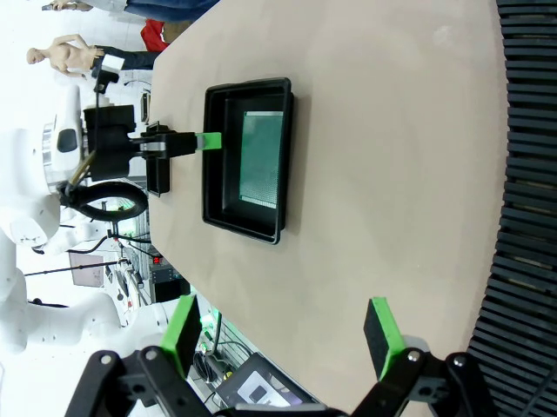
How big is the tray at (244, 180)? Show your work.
Physical size ≈ 19.6 cm
Opposite edges: (241, 234), (250, 82)
Size in the image = √((250 − 241)² + (234 − 82)²) = 152 px
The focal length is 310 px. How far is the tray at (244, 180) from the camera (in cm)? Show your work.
Distance from the camera = focal length × physical size / size in the image = 310 × 19.6 / 152 = 40.0 cm
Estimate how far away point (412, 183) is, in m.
0.240
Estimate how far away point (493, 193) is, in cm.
18.4
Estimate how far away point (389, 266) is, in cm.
26.5
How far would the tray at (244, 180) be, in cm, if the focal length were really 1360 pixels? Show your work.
Distance from the camera = focal length × physical size / size in the image = 1360 × 19.6 / 152 = 175.4 cm
